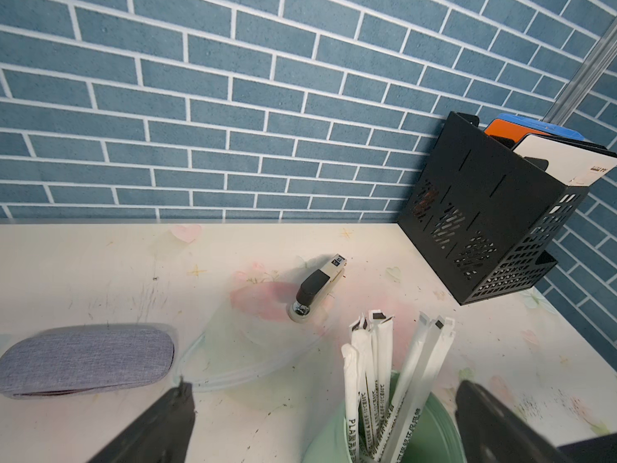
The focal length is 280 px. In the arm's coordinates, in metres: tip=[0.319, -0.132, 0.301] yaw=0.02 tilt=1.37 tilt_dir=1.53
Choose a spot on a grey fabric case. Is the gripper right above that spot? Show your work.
Grey fabric case: pixel (79, 361)
Spot straight below the gripper: below the picture
Error right in the picture ≈ -0.202 m
Error up in the picture ≈ 0.111 m
Picture right, in the arm's axes = (cos(yaw), sin(yaw)) = (cos(0.02), sin(0.02)) = (1.000, 0.020)
Picture up, in the arm's axes = (-sin(yaw), cos(yaw)) = (-0.020, 1.000)
Move = error right · picture right + error up · picture up = -0.202 · (1.000, 0.020) + 0.111 · (-0.020, 1.000) = (-0.204, 0.107) m
Target = tip + move = (0.319, -0.132) + (-0.204, 0.107) = (0.115, -0.025) m
Length of the move = √((-0.204)² + 0.107²) = 0.230 m
Lined up (within 0.02 m)? 0.230 ≥ 0.02, so no
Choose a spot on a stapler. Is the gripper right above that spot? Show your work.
Stapler: pixel (321, 282)
Spot straight below the gripper: below the picture
Error right in the picture ≈ 0.061 m
Error up in the picture ≈ 0.250 m
Picture right, in the arm's axes = (cos(yaw), sin(yaw)) = (cos(0.02), sin(0.02)) = (1.000, 0.020)
Picture up, in the arm's axes = (-sin(yaw), cos(yaw)) = (-0.020, 1.000)
Move = error right · picture right + error up · picture up = 0.061 · (1.000, 0.020) + 0.250 · (-0.020, 1.000) = (0.056, 0.251) m
Target = tip + move = (0.319, -0.132) + (0.056, 0.251) = (0.375, 0.119) m
Length of the move = √(0.056² + 0.251²) = 0.257 m
Lined up (within 0.02 m)? 0.257 ≥ 0.02, so no
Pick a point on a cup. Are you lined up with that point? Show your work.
Cup: pixel (431, 434)
Spot straight below the gripper: below the picture
Error right in the picture ≈ 0.138 m
Error up in the picture ≈ 0.041 m
Picture right, in the arm's axes = (cos(yaw), sin(yaw)) = (cos(0.02), sin(0.02)) = (1.000, 0.020)
Picture up, in the arm's axes = (-sin(yaw), cos(yaw)) = (-0.020, 1.000)
Move = error right · picture right + error up · picture up = 0.138 · (1.000, 0.020) + 0.041 · (-0.020, 1.000) = (0.137, 0.044) m
Target = tip + move = (0.319, -0.132) + (0.137, 0.044) = (0.456, -0.088) m
Length of the move = √(0.137² + 0.044²) = 0.144 m
Lined up (within 0.02 m)? 0.144 ≥ 0.02, so no
